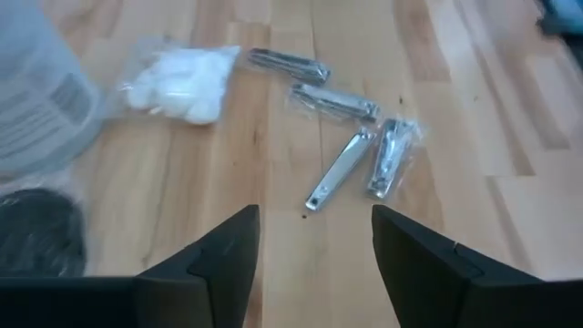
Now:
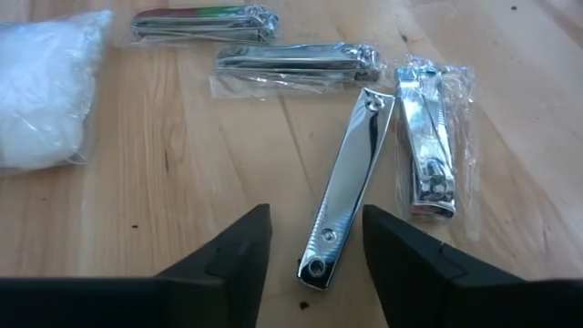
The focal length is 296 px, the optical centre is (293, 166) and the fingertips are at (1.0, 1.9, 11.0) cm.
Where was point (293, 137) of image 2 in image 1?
[320, 140]
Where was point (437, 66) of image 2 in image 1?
[409, 123]
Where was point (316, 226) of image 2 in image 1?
[319, 184]
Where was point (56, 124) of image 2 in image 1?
[210, 105]
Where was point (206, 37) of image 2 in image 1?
[288, 73]
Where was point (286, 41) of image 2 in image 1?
[331, 86]
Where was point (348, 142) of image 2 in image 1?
[346, 151]
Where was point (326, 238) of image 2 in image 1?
[322, 191]
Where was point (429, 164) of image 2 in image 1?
[380, 171]
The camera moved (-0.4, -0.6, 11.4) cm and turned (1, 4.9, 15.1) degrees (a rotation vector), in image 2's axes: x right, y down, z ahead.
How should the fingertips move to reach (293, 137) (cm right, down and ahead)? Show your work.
Same point in image 1: (320, 140)
Lens distortion: small
With the camera's turn undone = (320, 140) rotated by (-1, -4.9, -15.1) degrees = (288, 142)
Parallax in x = 288 - 293 = -5 px, too small to triangulate
Estimated depth ≈ 12.4 cm
Right of the camera = (x - centre x) * depth / focal length = (293 - 293) * 12.4 / 296 = 0.0 cm
Down from the camera = (y - centre y) * depth / focal length = (137 - 166) * 12.4 / 296 = -1.2 cm
Offset = (right, down, depth) - fingertips = (0.0, -1.2, 12.4) - (1.0, 1.9, 11.0) = (-1.0, -3.1, 1.4) cm
Would the fingertips close on that exact spot? no
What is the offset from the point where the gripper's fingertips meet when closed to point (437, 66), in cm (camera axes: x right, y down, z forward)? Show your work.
Same point in image 1: (409, 123)
Lens distortion: small
With the camera's turn undone = (409, 123) rotated by (-1, -4.9, -15.1) degrees = (367, 105)
Parallax in x = 367 - 437 = -70 px
Pixels from centre = 367 - 293 = 74 px
Depth = (focal length * move right - pixels from centre * move ahead) / parallax = (296 * (-0.4) - 74 * 11.4) / (-70) = (-118.4 - 843.6) / (-70) = -962 / (-70) = 13.7 cm
Right of the camera = (x - centre x) * depth / focal length = (437 - 293) * 13.7 / 296 = 6.7 cm
Down from the camera = (y - centre y) * depth / focal length = (66 - 166) * 13.7 / 296 = -4.6 cm
Offset = (right, down, depth) - fingertips = (6.7, -4.6, 13.7) - (1.0, 1.9, 11.0) = (5.7, -6.5, 2.7) cm
Would the fingertips close on that exact spot? no
